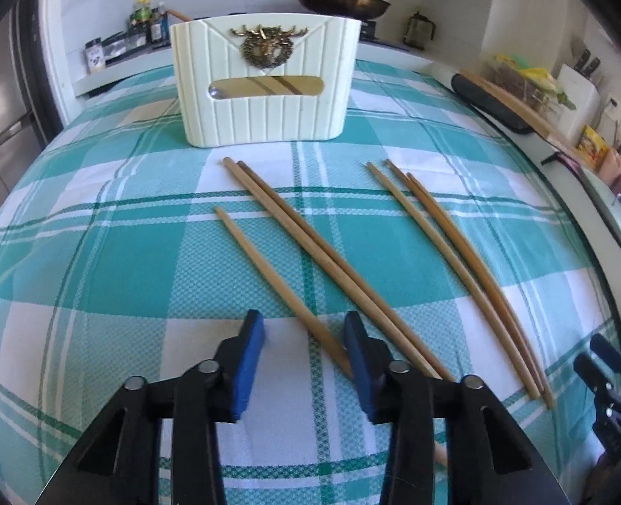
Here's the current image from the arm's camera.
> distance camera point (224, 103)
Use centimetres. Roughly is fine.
Roughly 18 cm.
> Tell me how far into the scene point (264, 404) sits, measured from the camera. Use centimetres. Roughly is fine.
Looks like 10 cm.
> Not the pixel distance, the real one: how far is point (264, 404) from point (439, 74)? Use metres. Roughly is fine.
The distance is about 0.75 m.
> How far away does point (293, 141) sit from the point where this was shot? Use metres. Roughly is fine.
That's 0.23 m.
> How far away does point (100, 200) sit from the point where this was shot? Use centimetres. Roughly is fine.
17 cm from the camera.
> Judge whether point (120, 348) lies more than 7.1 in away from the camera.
no
